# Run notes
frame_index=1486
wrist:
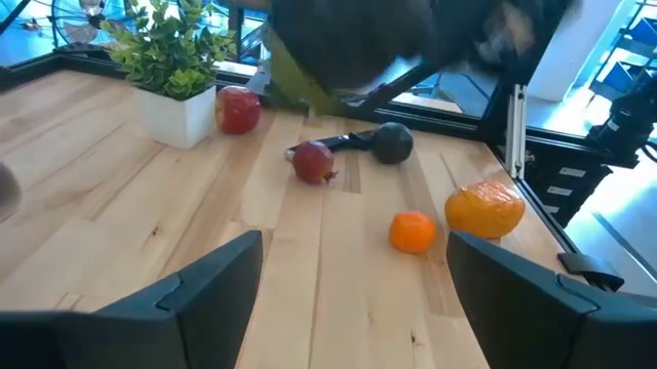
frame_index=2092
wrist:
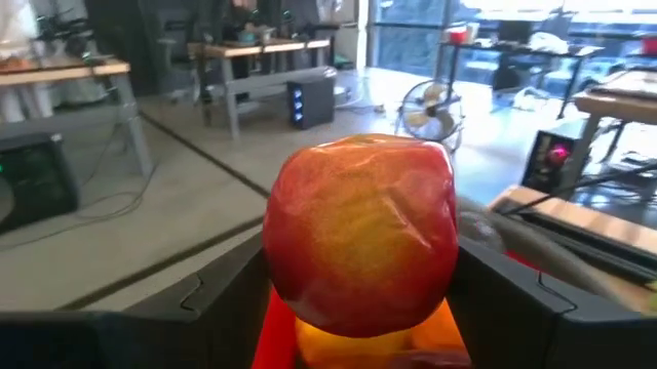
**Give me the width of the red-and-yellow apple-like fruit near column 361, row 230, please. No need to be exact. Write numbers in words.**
five centimetres

